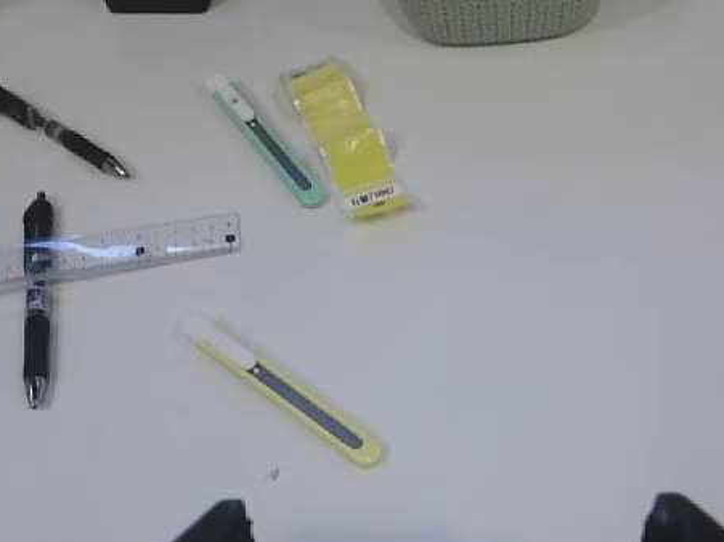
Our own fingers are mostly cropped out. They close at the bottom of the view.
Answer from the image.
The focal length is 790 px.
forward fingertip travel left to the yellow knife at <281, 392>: 24.8 centimetres
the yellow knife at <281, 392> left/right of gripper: left
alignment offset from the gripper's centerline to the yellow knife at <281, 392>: left 7.4 centimetres, down 10.4 centimetres
